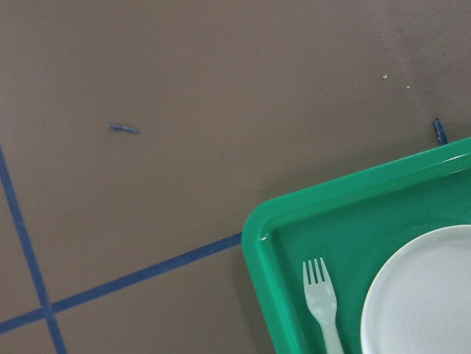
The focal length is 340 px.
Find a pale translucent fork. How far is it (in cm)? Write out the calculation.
Position in the image: (321, 300)
Endpoints: (310, 311), (336, 304)
Apparent size = √((336 − 310)² + (311 − 304)²) = 27 px
Physical size ≈ 2.4 cm
Distance from the camera = focal length × physical size ÷ apparent size = 340 × 2.4 ÷ 27 = 30.2 cm
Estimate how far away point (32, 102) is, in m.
0.345
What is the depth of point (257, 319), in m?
0.310
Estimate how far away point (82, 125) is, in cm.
33.9
